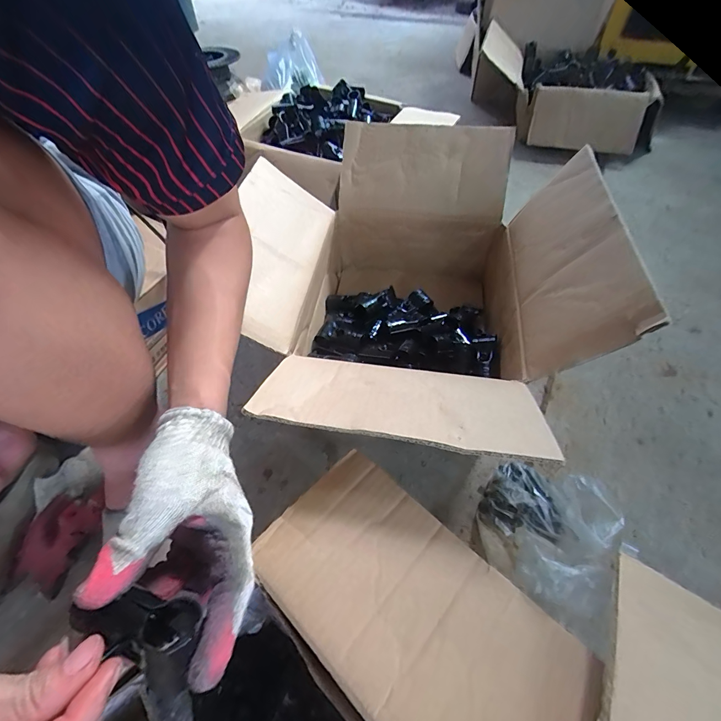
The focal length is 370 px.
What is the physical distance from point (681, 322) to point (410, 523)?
1.970 ft

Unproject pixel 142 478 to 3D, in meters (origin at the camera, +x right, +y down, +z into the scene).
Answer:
(-0.143, 0.077, 0.242)

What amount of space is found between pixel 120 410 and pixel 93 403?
0.125 feet

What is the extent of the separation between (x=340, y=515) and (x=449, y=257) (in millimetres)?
472

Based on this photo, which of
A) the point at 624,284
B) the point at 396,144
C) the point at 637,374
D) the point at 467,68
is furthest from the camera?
the point at 467,68

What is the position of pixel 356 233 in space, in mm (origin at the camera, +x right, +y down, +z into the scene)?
(-7, -224, 651)

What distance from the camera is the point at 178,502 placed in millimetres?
241

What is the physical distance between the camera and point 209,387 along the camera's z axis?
297 mm

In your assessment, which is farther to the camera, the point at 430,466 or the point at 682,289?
the point at 682,289

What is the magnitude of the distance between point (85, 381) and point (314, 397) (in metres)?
0.17

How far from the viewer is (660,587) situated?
0.28 metres

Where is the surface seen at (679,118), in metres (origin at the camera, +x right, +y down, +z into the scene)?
(0.821, -0.622, 0.949)

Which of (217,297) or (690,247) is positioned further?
(690,247)

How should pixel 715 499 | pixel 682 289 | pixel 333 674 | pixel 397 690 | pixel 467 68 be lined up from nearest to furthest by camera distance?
pixel 397 690, pixel 333 674, pixel 715 499, pixel 682 289, pixel 467 68

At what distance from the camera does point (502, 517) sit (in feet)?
1.41

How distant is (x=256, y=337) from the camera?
1.404 ft

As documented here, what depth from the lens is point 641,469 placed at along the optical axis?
1.603 ft

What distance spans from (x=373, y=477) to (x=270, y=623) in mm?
183

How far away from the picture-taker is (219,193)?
0.937ft

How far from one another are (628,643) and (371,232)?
0.59 m

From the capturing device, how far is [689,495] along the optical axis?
0.47 m

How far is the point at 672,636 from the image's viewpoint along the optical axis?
263 millimetres

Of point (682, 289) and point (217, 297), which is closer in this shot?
point (217, 297)
